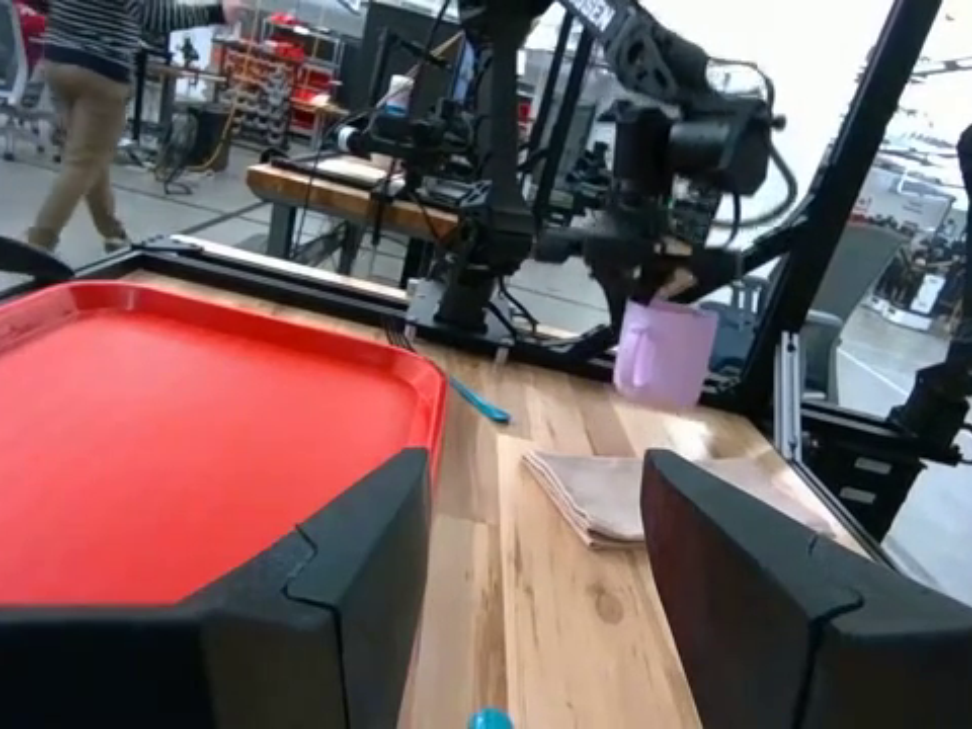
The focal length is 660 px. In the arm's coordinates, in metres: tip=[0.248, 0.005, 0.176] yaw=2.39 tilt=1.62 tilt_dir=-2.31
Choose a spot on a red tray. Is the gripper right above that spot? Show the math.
Red tray: pixel (92, 438)
Spot straight below the gripper: below the image
Gap right in the image ≈ -0.227 m
Gap up in the image ≈ 0.279 m
Image right, in the arm's axes = (cos(yaw), sin(yaw)) = (cos(2.39), sin(2.39)) = (-0.731, 0.683)
Image up, in the arm's axes = (-sin(yaw), cos(yaw)) = (-0.683, -0.731)
Move = gap right × image right + gap up × image up = -0.227 × (-0.731, 0.683) + 0.279 × (-0.683, -0.731) = (-0.025, -0.359) m
Goal = tip + move = (0.248, 0.005) + (-0.025, -0.359) = (0.223, -0.354) m
Length of the move = √((-0.025)² + (-0.359)²) = 0.360 m
Lined up (within 0.02 m)? 0.360 ≥ 0.02, so no
